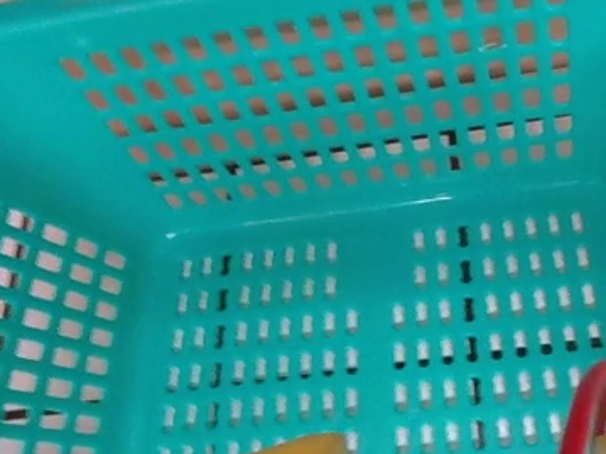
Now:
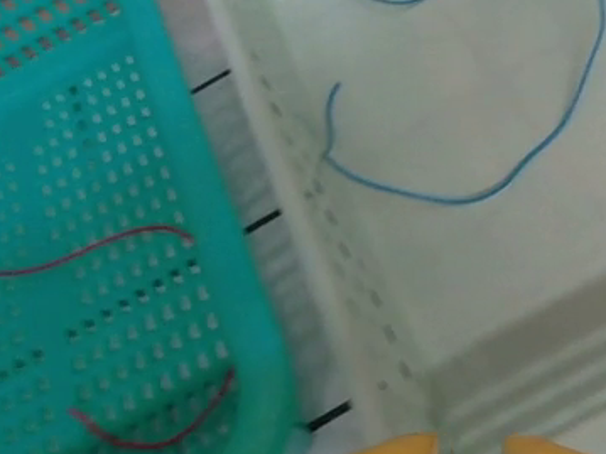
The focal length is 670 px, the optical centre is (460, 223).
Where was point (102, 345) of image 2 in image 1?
out of view
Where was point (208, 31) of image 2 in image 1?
out of view
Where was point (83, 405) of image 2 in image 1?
out of view
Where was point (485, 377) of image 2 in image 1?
out of view
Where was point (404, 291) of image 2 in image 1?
out of view
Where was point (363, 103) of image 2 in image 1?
out of view
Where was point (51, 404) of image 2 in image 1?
out of view
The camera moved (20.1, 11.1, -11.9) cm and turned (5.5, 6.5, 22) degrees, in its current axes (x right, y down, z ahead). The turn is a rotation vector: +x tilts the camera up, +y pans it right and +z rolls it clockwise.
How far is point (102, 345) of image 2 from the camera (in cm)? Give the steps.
Same point in image 1: out of view, so can't triangulate
Depth by eye ≈ 29.8 cm
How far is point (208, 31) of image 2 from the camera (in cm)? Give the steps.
Same point in image 1: out of view, so can't triangulate
Depth by eye ≈ 37.7 cm
